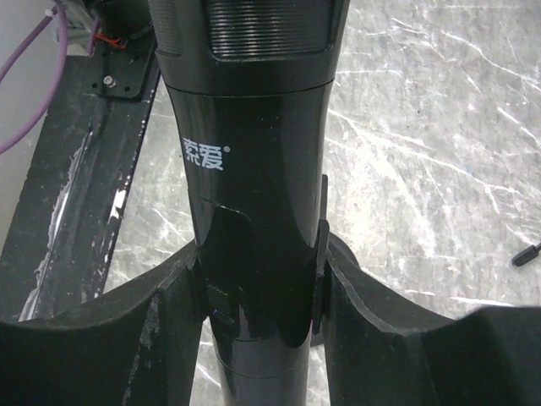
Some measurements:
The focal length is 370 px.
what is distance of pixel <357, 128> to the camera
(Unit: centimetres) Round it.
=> ~38 cm
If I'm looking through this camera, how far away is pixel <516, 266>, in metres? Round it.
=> ~0.33 m
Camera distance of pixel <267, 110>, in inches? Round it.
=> ~3 in
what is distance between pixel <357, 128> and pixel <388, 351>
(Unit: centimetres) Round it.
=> ~35 cm
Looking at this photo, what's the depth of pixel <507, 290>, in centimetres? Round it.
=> ~33 cm
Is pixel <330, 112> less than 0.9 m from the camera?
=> yes
